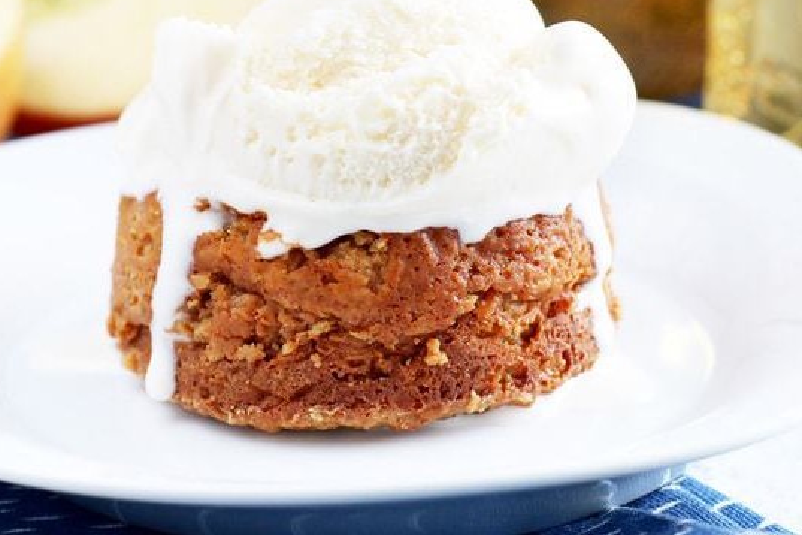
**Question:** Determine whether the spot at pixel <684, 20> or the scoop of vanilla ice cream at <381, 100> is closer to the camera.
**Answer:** The closer one is the scoop of vanilla ice cream at <381, 100>.

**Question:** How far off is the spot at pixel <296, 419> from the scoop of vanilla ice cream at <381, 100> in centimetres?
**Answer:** The distance is about 4.7 cm.

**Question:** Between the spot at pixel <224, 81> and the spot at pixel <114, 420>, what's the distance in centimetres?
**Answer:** My estimate is 5.1 cm.

